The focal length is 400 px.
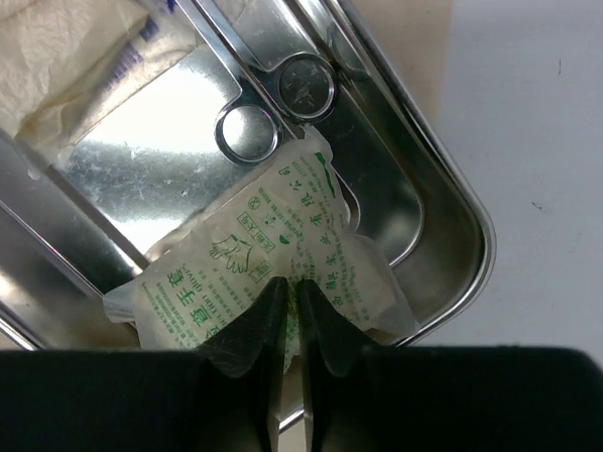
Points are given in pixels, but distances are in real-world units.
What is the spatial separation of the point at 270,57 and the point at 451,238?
0.334 feet

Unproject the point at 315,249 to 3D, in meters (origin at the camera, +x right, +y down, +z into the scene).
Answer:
(0.005, 0.009, 0.150)

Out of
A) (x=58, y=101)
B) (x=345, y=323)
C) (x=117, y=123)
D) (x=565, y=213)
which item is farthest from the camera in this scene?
(x=565, y=213)

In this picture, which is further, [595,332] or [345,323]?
[595,332]

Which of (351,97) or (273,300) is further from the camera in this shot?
(351,97)

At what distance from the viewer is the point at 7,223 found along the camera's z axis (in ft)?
0.526

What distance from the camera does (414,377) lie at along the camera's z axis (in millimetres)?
32

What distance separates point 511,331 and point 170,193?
7.25 inches

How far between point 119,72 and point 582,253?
0.226 metres

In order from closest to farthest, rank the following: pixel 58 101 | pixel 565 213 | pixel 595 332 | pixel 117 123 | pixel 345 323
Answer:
pixel 345 323 < pixel 58 101 < pixel 117 123 < pixel 565 213 < pixel 595 332

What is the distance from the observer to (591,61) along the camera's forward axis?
17.0 cm

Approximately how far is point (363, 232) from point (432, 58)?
0.258ft

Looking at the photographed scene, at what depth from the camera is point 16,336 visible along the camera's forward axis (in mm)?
135

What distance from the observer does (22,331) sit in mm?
136

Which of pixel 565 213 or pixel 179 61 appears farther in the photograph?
pixel 565 213

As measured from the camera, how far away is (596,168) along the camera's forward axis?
0.186 meters

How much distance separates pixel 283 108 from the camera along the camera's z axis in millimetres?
163

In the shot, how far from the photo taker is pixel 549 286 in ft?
0.663

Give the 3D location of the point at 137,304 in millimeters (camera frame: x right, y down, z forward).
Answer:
(-65, 31, 156)

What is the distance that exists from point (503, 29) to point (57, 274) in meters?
0.214

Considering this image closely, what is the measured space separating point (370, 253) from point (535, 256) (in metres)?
0.098

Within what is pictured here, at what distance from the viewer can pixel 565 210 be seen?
0.190m

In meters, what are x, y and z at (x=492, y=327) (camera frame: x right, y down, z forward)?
(0.099, 0.053, 0.206)
